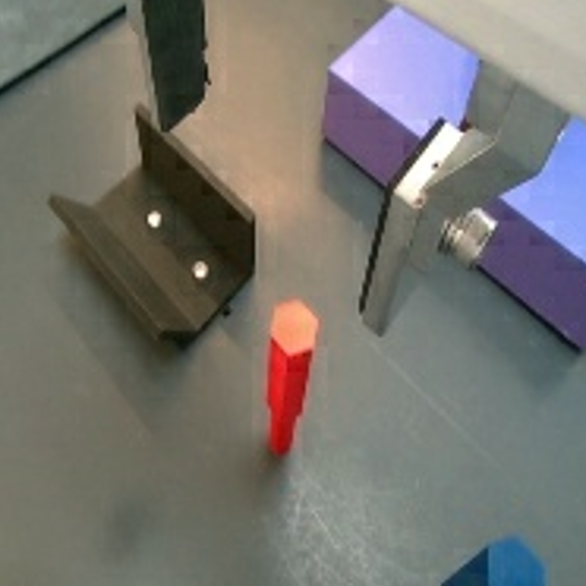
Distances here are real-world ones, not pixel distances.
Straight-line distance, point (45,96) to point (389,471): thirty-eight centimetres.
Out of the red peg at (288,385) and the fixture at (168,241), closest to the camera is the red peg.
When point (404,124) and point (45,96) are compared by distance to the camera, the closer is point (404,124).
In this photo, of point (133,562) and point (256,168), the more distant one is point (256,168).
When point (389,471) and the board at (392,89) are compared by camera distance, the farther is the board at (392,89).
